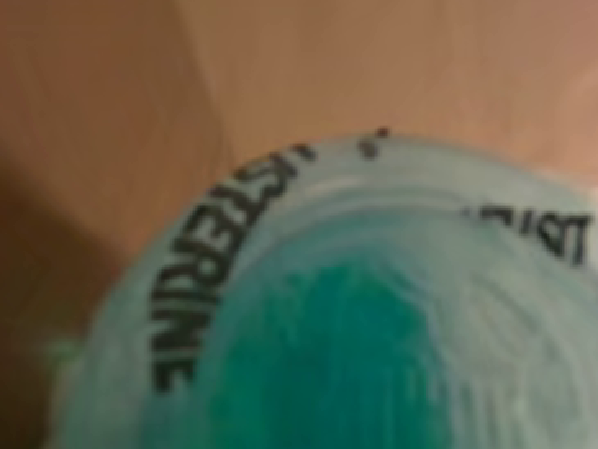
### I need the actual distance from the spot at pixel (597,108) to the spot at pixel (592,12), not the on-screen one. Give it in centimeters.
6.4

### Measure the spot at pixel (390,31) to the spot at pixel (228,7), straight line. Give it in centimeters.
10.3

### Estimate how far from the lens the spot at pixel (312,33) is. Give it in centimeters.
34.4

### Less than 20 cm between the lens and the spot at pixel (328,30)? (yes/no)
No.

